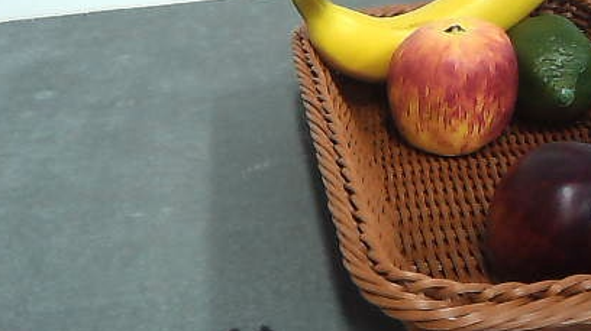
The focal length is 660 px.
Which has the larger depth value, the green fruit at [555, 65] or the brown wicker basket at [357, 191]?
=> the green fruit
Which has the larger depth value, the plum at [574, 211] or the red-and-yellow apple at [454, 86]?
=> the red-and-yellow apple
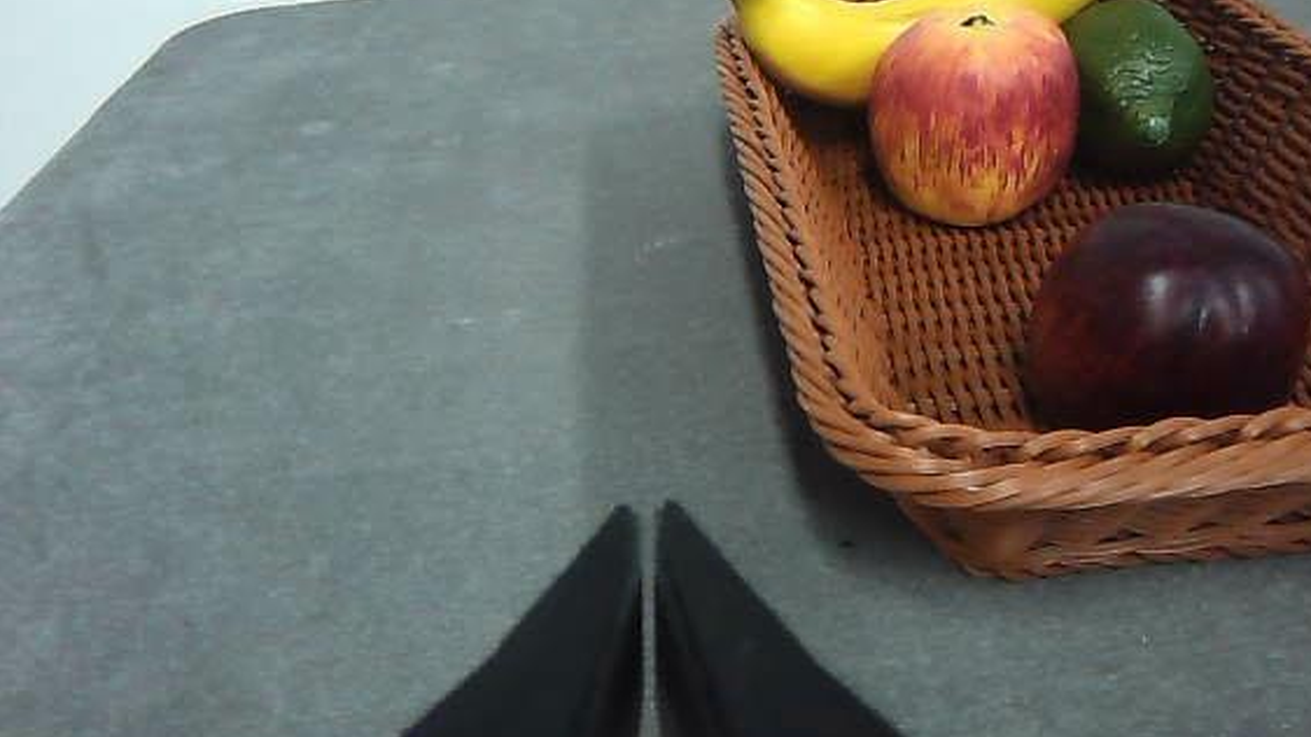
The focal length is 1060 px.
Which has the larger depth value, the small green fruit at [1141, 80] or the wicker basket at [1050, 479]?
=> the small green fruit
Which has the larger depth value, the dark purple-maroon plum at [1165, 316] or the red-and-yellow apple at [973, 115]?
=> the red-and-yellow apple
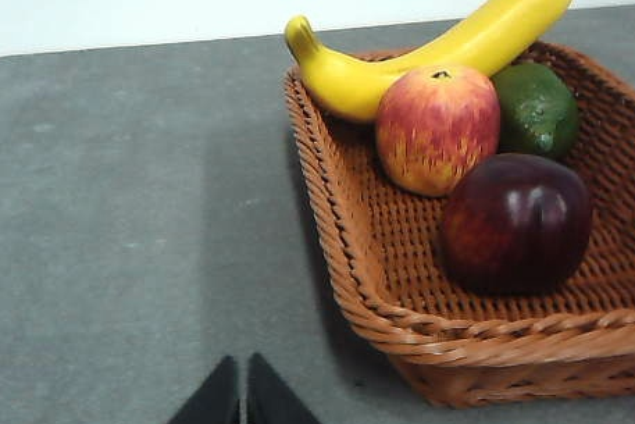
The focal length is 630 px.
Which has the larger depth value, the red-and-yellow apple at [435, 127] or the long yellow banana at [442, 39]?
=> the long yellow banana
Which has the larger depth value, the small green fruit at [539, 109] or the glossy dark maroon plum at [514, 223]?
=> the small green fruit
